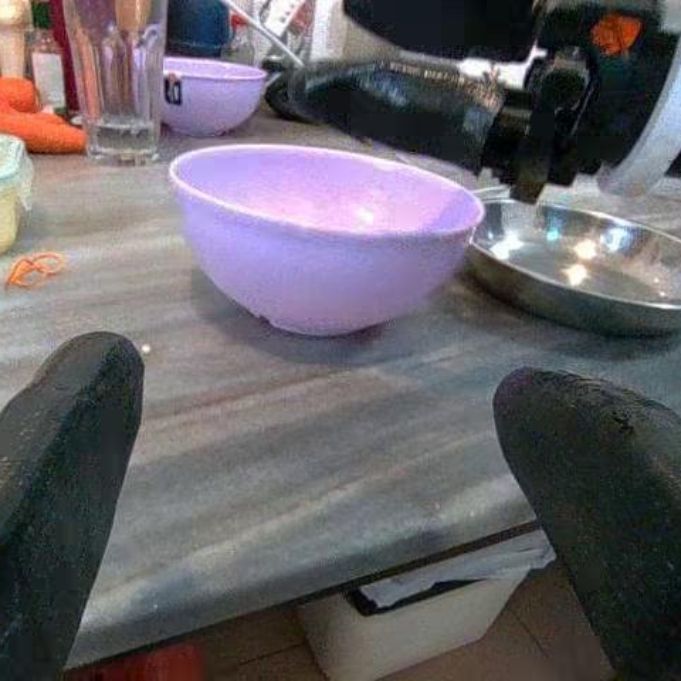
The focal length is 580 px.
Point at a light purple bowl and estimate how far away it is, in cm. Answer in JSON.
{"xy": [317, 234], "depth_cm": 21.3}
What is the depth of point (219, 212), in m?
0.23
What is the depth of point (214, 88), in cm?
55.1
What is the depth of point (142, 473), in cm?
19.0
